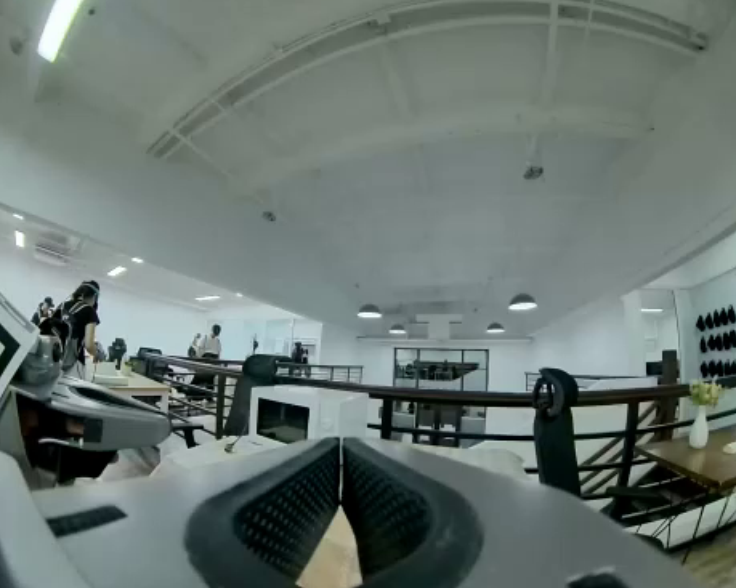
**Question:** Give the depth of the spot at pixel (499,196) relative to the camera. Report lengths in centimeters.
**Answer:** 316.5 cm

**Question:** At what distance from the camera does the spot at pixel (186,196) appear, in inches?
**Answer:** 99.8 in

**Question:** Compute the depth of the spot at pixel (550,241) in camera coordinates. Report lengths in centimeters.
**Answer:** 378.3 cm

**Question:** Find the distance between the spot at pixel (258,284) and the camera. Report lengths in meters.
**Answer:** 3.931 m

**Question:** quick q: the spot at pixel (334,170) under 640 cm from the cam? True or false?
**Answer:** true

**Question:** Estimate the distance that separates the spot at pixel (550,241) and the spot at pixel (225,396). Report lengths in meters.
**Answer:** 5.204 m

